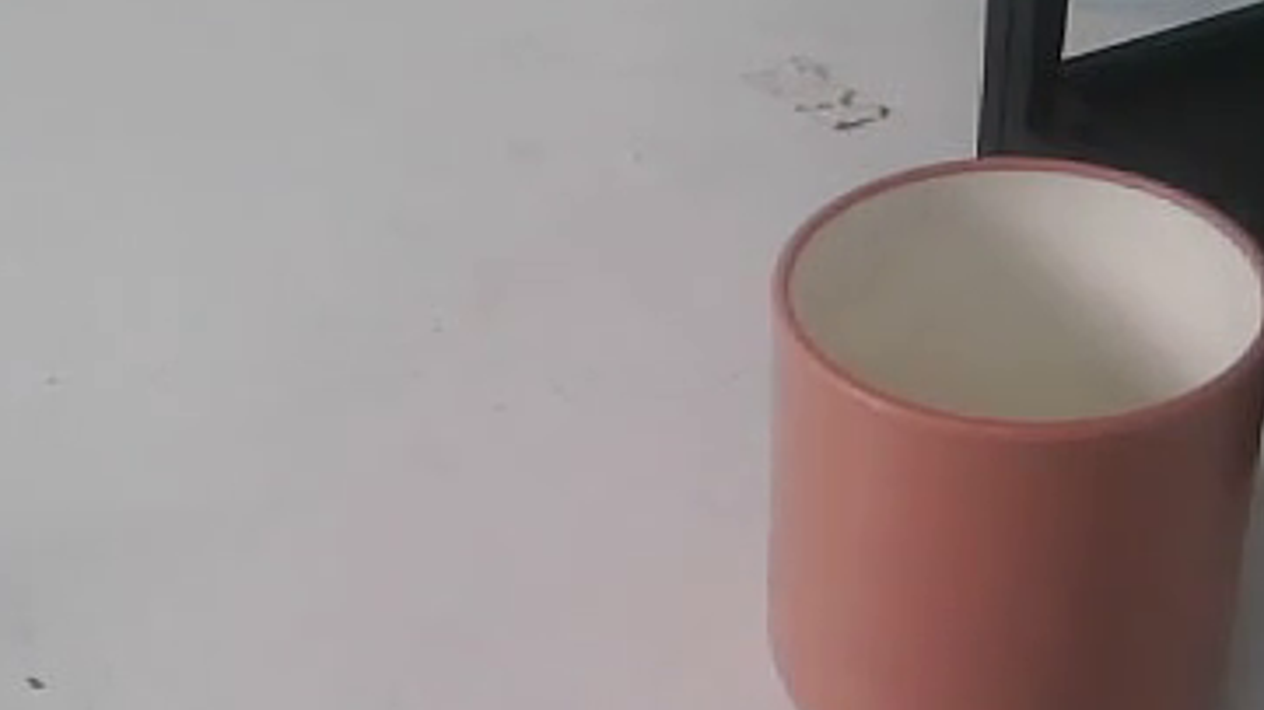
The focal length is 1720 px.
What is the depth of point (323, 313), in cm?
44.8
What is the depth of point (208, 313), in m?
0.450
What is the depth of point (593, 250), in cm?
46.8
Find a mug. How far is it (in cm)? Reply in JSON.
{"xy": [1020, 341], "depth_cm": 32.7}
